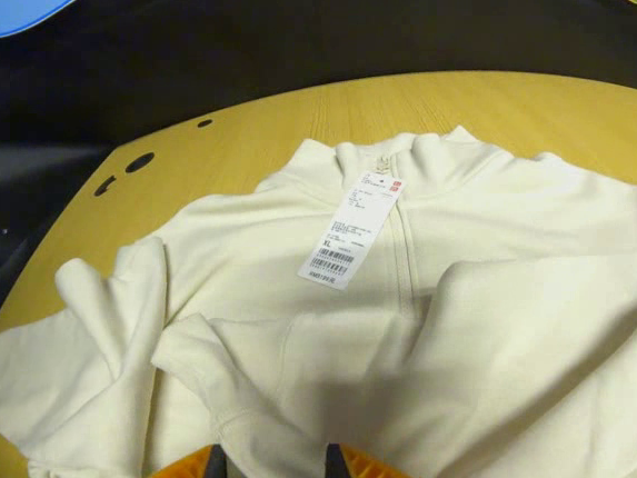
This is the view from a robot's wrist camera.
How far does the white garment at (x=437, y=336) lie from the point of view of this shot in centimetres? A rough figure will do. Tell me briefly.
Its depth is about 15 cm.

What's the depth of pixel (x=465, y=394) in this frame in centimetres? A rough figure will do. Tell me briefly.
Estimated at 13 cm.

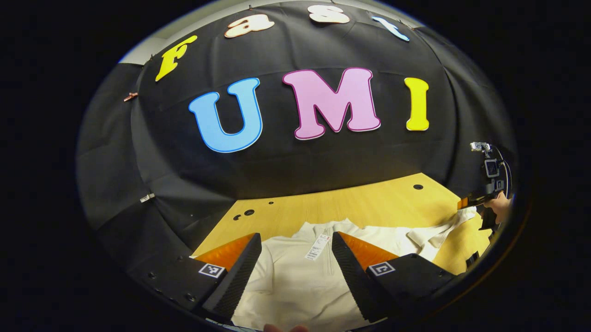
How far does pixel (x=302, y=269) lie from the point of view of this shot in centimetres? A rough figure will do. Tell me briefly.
Its depth is about 31 cm.

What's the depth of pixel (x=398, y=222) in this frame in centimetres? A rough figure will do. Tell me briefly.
Estimated at 39 cm.

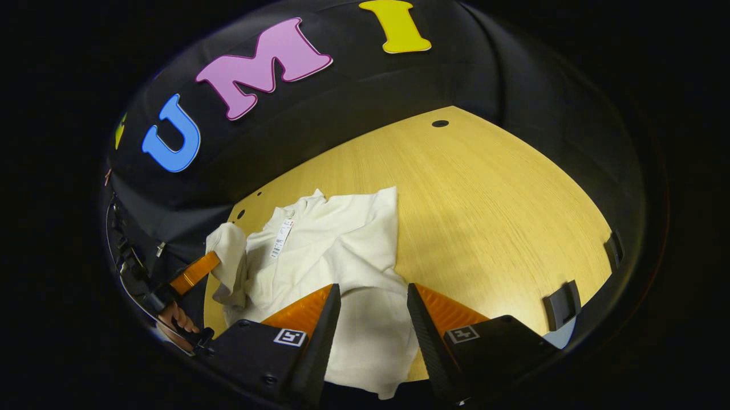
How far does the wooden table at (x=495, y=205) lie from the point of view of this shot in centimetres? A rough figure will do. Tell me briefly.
Its depth is about 26 cm.

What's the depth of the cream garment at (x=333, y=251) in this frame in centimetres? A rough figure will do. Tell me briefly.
Estimated at 26 cm.

